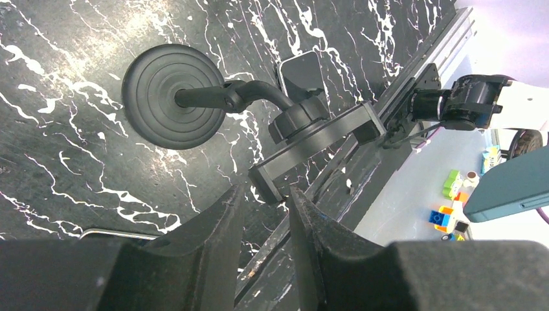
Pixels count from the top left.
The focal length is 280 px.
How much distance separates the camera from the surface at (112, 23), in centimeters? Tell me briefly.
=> 26.6 cm or so.
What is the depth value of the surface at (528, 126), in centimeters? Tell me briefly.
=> The surface at (528, 126) sits about 42.6 cm away.
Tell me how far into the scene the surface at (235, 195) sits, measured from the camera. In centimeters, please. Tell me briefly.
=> About 12.2 cm.
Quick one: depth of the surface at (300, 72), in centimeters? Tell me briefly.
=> It's 38.9 cm away.
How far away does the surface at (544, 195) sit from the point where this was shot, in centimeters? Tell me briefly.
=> The camera is 13.9 cm from the surface at (544, 195).
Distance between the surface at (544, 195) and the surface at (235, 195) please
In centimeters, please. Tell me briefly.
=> That's roughly 15.4 cm.
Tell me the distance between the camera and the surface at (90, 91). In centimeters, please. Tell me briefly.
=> Approximately 26.6 cm.
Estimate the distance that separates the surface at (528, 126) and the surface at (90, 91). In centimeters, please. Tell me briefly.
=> It's about 59.2 cm.
